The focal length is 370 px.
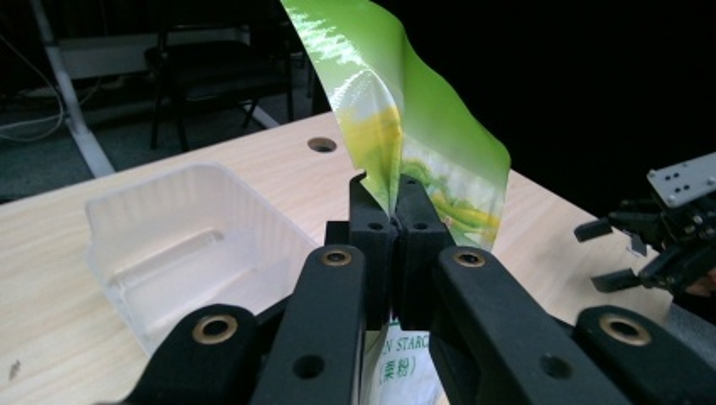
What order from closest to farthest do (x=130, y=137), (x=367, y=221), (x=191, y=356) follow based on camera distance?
(x=191, y=356), (x=367, y=221), (x=130, y=137)

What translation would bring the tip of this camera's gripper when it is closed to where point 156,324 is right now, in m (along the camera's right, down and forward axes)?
(-0.187, 0.105, 0.208)

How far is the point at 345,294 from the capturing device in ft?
0.213

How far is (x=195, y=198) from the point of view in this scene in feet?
1.312

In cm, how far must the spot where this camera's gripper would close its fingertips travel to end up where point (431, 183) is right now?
2.9

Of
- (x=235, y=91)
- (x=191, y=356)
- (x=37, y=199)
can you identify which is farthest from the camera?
(x=235, y=91)

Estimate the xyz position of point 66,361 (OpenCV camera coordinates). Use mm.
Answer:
(-241, 132, 301)

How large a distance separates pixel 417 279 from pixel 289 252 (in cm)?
27.7

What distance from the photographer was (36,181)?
4.206 ft

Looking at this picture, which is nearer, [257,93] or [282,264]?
[282,264]

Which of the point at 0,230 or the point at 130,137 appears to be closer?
the point at 0,230

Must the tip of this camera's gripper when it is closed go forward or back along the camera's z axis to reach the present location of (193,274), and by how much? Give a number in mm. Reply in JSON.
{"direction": "forward", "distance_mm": 224}

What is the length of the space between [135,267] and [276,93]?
3.493 feet

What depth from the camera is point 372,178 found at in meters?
0.101

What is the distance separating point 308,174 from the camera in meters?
0.547

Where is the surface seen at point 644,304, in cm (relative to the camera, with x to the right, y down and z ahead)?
(35.9, 12.8, 45.6)

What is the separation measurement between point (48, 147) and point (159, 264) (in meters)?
1.483

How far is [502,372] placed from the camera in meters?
0.051

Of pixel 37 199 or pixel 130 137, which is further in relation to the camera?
pixel 130 137

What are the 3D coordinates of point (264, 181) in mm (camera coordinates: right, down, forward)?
(-133, -30, 520)

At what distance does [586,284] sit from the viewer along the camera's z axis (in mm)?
468

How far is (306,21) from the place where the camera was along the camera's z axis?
0.101 meters

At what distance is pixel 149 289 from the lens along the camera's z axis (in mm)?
308

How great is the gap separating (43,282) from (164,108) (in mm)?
1540

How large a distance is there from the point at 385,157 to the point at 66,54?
1726mm

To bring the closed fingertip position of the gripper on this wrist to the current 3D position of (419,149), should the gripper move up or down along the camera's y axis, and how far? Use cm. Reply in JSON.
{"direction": "up", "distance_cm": 2.1}

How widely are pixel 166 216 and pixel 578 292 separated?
49.3cm
